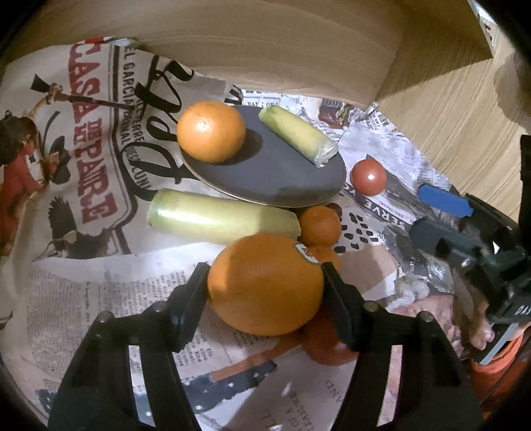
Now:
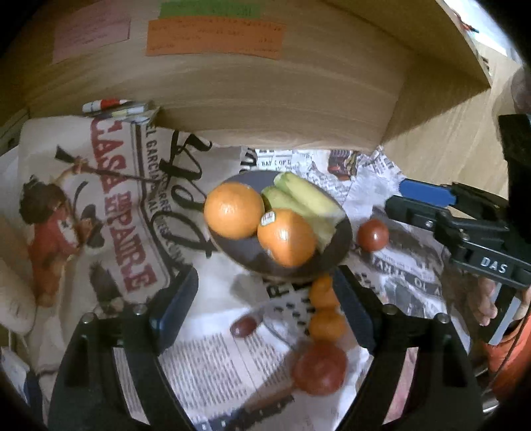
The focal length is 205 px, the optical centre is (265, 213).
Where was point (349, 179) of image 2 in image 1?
[341, 128]
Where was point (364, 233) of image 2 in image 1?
[359, 172]
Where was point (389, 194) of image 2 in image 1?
[384, 150]
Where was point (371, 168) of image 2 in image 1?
[364, 124]
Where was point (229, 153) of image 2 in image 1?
[212, 87]
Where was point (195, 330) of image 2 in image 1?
[151, 266]
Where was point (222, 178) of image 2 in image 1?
hidden
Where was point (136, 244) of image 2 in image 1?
[101, 173]
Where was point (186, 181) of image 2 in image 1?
[164, 113]
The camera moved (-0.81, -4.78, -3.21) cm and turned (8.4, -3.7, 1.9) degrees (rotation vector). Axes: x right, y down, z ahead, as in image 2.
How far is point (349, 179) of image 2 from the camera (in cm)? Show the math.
Match in image 1: (341, 128)
Lens distortion: too large to triangulate
Estimated depth: about 40.3 cm
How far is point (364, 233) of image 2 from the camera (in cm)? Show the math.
Match in image 1: (359, 172)
Lens distortion: too large to triangulate
Estimated depth: about 25.6 cm
